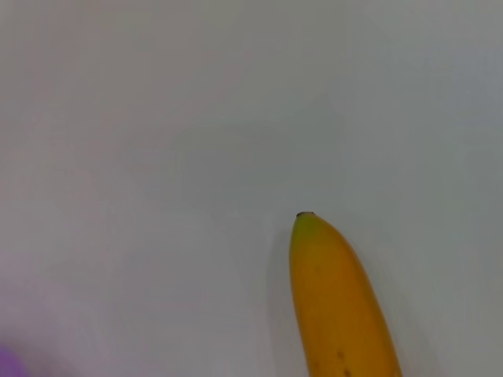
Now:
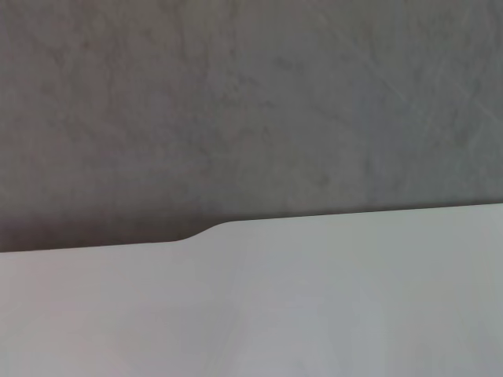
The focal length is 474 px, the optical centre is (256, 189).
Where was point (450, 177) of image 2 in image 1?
out of view
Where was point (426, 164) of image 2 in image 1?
out of view
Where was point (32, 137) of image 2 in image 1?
out of view
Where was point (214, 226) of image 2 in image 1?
out of view
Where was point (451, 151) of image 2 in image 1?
out of view
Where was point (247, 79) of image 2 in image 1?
out of view
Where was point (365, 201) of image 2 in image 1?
out of view
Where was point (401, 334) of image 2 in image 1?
out of view
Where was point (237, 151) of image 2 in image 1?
out of view
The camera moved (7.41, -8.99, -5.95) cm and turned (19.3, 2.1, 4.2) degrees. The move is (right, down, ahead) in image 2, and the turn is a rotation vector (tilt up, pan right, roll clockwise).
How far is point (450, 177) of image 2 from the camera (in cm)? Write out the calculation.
Match in image 1: out of view, so can't triangulate
Depth by eye ≈ 44.2 cm
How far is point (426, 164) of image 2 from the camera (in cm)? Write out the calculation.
Match in image 1: out of view, so can't triangulate
Depth by eye ≈ 43.6 cm
